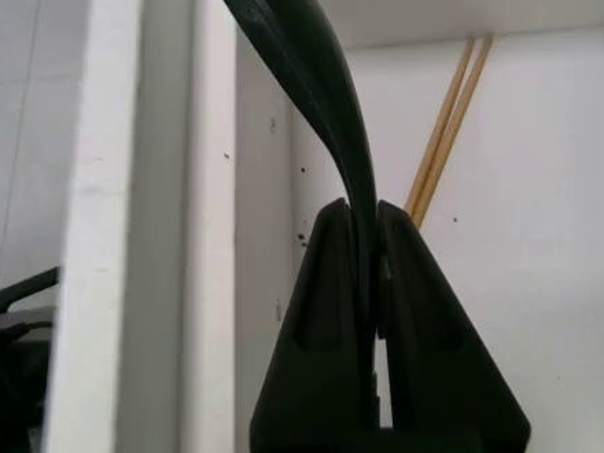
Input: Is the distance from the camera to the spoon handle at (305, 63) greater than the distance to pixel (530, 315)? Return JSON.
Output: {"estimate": false}
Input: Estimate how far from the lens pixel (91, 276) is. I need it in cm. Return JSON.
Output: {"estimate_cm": 11.7}
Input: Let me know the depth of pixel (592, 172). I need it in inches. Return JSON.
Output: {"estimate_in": 10.4}
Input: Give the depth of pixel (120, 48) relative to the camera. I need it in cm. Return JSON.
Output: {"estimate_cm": 13.3}
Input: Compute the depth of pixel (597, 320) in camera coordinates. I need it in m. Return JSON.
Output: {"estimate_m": 0.242}
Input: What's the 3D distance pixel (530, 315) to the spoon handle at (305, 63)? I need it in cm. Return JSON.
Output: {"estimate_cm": 22.3}
